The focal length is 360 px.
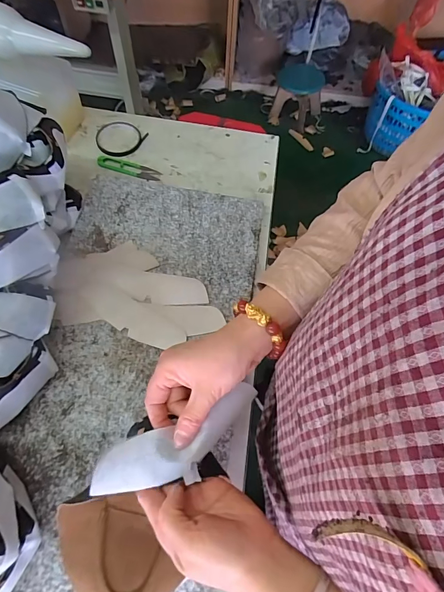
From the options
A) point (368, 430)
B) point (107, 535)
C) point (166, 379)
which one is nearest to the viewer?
point (368, 430)

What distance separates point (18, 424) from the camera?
1.470 ft

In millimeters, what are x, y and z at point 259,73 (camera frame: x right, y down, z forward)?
(184, -1103, 1771)

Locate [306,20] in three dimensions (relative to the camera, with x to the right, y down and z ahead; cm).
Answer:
(38.1, -124.0, 160.6)

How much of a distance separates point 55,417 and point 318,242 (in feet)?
1.259

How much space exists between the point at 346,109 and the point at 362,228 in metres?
1.764

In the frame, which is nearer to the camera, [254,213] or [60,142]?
[60,142]

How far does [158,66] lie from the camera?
172.7 cm

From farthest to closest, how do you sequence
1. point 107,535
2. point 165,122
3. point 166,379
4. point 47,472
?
point 165,122, point 47,472, point 107,535, point 166,379

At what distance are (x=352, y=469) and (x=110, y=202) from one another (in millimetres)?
551

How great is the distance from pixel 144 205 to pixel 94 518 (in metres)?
0.449

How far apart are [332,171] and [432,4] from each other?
2.320ft

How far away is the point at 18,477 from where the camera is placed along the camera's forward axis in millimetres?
418

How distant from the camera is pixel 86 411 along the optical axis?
0.459m

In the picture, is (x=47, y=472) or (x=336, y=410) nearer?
(x=336, y=410)

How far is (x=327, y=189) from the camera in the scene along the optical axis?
1.730m

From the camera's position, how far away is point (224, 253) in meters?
0.573

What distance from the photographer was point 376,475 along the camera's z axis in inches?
6.04

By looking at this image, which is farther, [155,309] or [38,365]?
[155,309]

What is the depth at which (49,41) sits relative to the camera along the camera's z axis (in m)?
0.543

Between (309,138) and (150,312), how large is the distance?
1.564m

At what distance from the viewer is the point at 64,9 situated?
1.673 m

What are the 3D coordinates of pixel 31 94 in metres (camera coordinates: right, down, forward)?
(-0.321, -0.341, 0.603)
